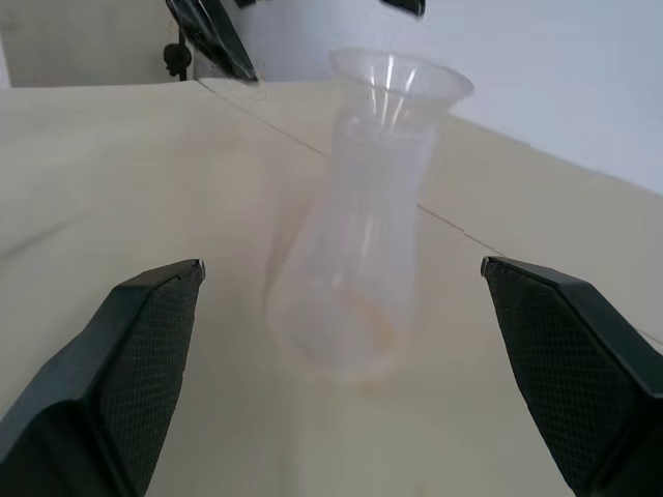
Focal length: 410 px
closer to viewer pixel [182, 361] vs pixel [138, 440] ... pixel [138, 440]
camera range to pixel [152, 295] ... 71 millimeters
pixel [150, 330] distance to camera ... 69 millimeters
